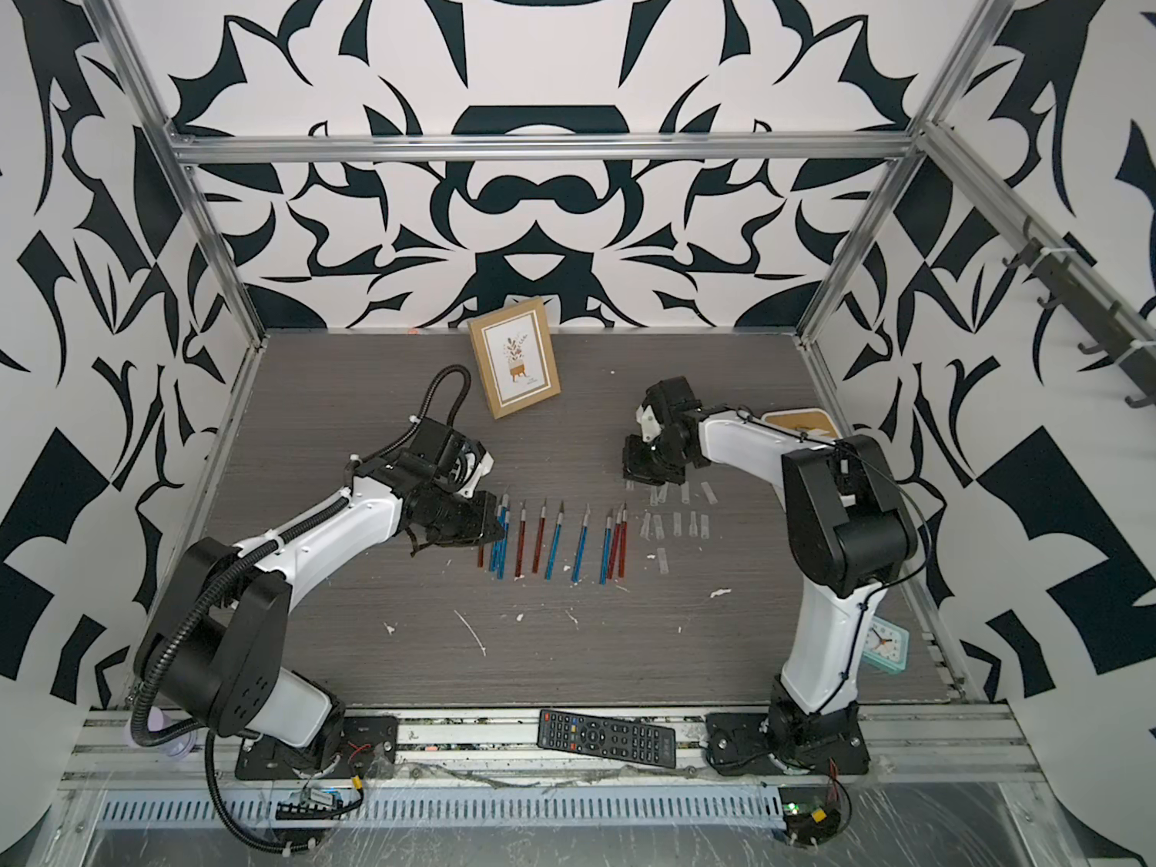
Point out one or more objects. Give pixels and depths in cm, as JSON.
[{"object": "red knife capped", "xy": [536, 557], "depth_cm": 92.2}, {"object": "wooden picture frame", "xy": [513, 349], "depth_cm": 106.2}, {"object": "black remote control", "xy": [564, 730], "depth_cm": 76.1}]
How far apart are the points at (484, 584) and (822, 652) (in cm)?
46.8
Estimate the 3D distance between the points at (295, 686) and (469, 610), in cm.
33.5
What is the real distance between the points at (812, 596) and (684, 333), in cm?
74.4
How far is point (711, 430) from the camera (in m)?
0.728
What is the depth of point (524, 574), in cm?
90.8
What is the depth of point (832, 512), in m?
0.537
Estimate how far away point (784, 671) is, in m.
0.678
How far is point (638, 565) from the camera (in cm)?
91.9
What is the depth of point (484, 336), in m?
1.021
